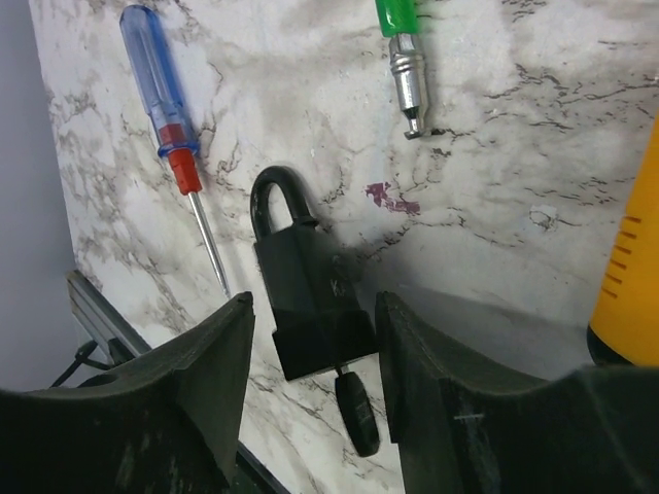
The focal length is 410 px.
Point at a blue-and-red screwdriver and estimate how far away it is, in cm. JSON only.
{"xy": [142, 33], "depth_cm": 24.0}
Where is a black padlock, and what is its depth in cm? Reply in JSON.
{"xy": [323, 331], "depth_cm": 14.2}
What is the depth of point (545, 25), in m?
0.106
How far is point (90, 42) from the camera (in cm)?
34.3
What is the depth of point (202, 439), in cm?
8.9
